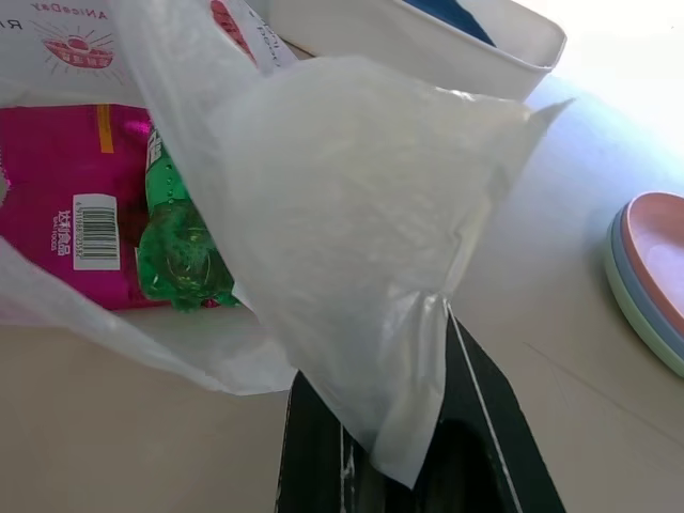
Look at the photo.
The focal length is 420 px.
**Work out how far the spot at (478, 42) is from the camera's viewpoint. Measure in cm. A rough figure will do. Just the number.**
30

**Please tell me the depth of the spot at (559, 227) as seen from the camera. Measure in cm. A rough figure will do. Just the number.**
34

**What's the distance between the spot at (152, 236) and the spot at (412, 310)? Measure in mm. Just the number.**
142

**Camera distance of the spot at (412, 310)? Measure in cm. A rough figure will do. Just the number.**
7

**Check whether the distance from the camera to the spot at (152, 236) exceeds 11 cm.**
yes

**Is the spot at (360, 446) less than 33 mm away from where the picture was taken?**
no

